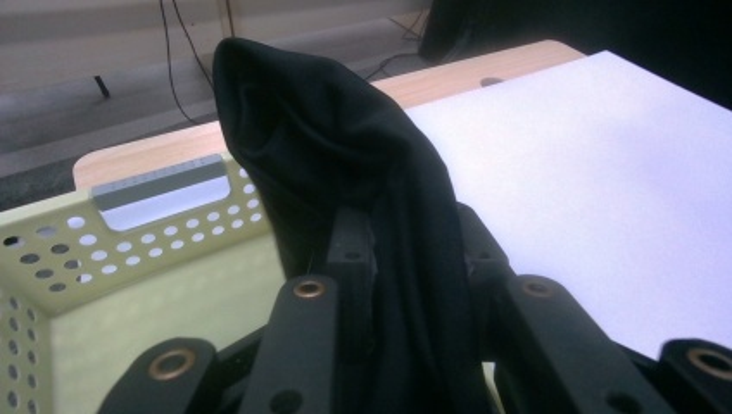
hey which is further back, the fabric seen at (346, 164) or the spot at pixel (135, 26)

the spot at pixel (135, 26)

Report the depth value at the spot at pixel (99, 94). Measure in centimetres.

142.1cm

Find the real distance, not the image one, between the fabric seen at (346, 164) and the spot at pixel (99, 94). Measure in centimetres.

171.5cm

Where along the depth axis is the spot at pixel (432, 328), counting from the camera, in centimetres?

7.8cm

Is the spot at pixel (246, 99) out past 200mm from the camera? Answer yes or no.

no

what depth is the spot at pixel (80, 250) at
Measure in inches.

9.2in

